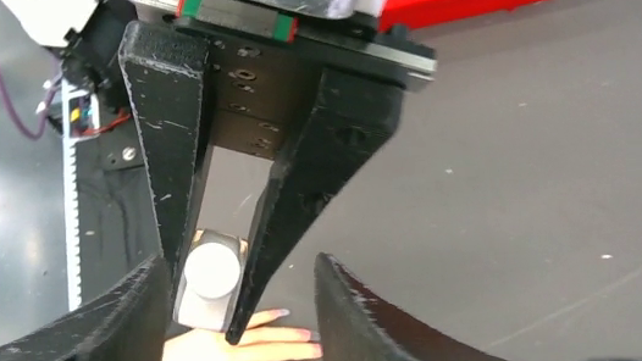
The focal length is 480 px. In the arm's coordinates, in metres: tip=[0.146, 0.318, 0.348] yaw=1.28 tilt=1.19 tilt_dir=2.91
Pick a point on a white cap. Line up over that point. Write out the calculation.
White cap: at (210, 268)
Going straight down, the gripper lands at: (243, 265)
Error right in the image ≈ -0.007 m
Error up in the image ≈ -0.003 m
Image right, in the arm's axes = (cos(yaw), sin(yaw)) = (cos(1.28), sin(1.28)) = (0.287, 0.958)
Image up, in the arm's axes = (-sin(yaw), cos(yaw)) = (-0.958, 0.287)
Move = error right * image right + error up * image up = -0.007 * (0.287, 0.958) + (-0.003) * (-0.958, 0.287) = (0.001, -0.008) m
Goal = tip + move = (0.146, 0.318) + (0.001, -0.008) = (0.147, 0.310) m
Distance to move = sqrt(0.001^2 + (-0.008)^2) = 0.008 m
Lined up before moving (within 0.02 m)? 0.008 < 0.02, so yes
